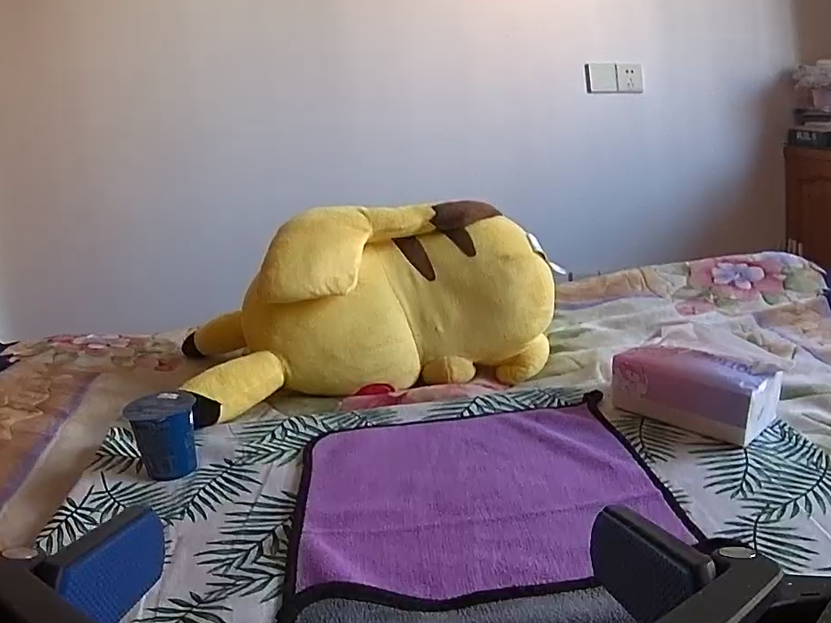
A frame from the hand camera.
Prompt: If the yellow plush toy drifted to the left in the image and the blue cup didn't move, would the two get closer horizontally?
Response: yes

Prompt: If a horizontal line sweeps down the photo from its top edge, which would it touch first, the yellow plush toy or the blue cup?
Response: the yellow plush toy

Prompt: For a close-range photo scan at the same distance, which of the tissue pack or the yellow plush toy would take fewer shots to cover completely?
Response: the tissue pack

Prompt: If told to leave out the wider object, which of the blue cup or the yellow plush toy would you keep?
Response: the blue cup

Prompt: To move the blue cup toward the frame edge it is already nearest, should the wrist yaw left or right?
Response: right

Prompt: Were this image turned on its side counterclockwise, would the yellow plush toy be shown below or above the tissue pack?
Response: below

